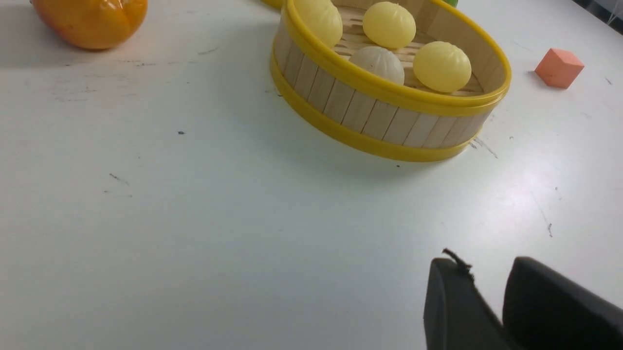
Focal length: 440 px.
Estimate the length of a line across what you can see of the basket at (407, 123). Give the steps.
Real size ≈ 21.6 cm
Edges: (274, 80), (510, 80)
Size in the image = 510 − 274 = 236 px
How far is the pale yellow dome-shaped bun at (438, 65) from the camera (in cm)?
42.5
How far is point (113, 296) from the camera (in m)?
0.234
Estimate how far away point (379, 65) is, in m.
0.362
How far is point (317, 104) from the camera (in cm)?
37.0
